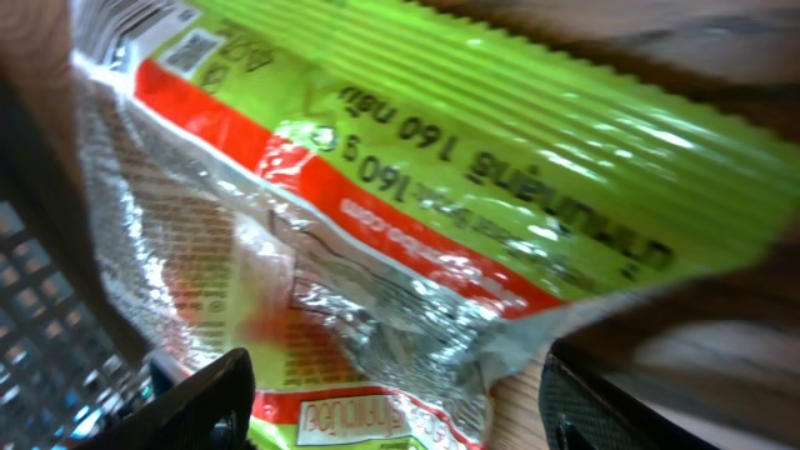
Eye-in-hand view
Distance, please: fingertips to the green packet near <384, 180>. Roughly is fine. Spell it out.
Forty-seven millimetres

